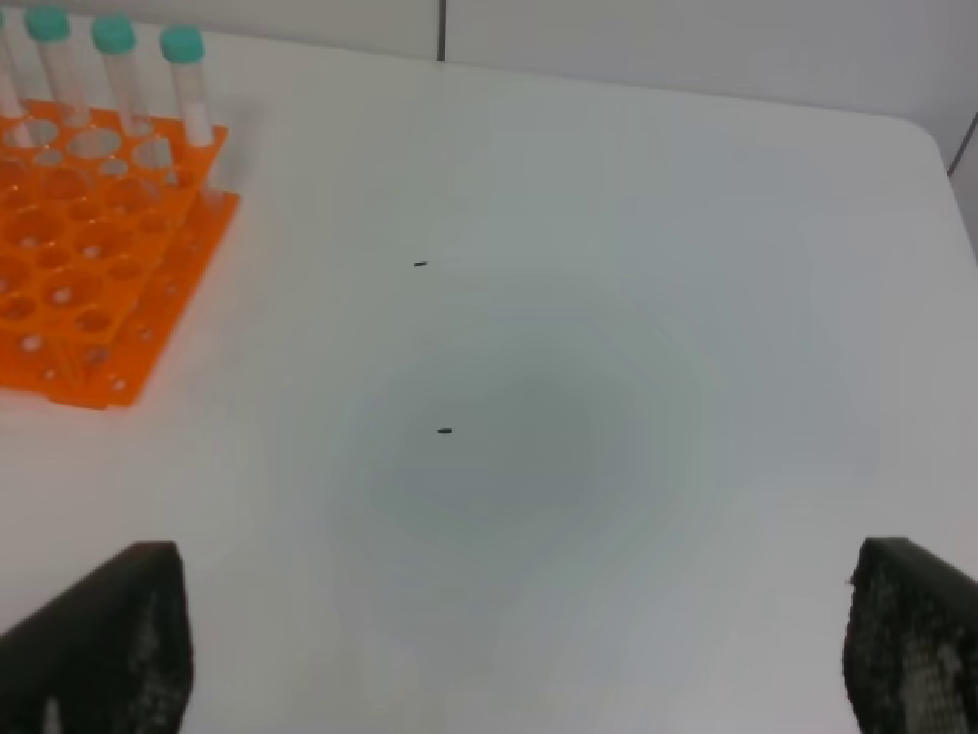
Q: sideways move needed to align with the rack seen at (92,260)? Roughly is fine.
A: 18 centimetres to the left
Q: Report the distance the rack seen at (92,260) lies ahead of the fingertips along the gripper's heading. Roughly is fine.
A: 34 centimetres
